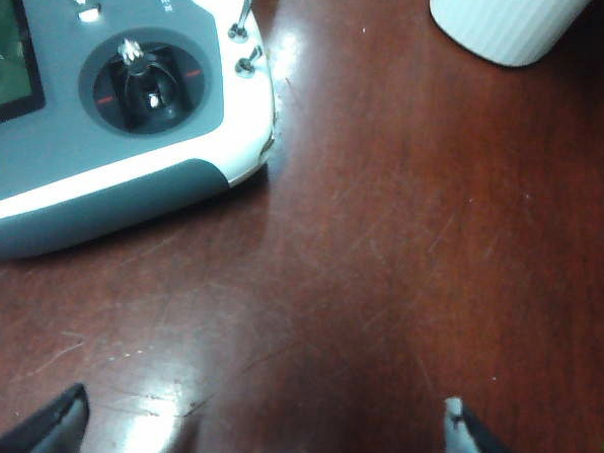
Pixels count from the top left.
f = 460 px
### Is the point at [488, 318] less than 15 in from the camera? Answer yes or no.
yes

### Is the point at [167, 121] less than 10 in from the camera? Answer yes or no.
yes

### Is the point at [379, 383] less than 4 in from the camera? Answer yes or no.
no

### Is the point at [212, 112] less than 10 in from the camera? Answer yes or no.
yes

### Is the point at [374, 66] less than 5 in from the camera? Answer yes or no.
no

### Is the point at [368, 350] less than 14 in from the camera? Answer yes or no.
yes

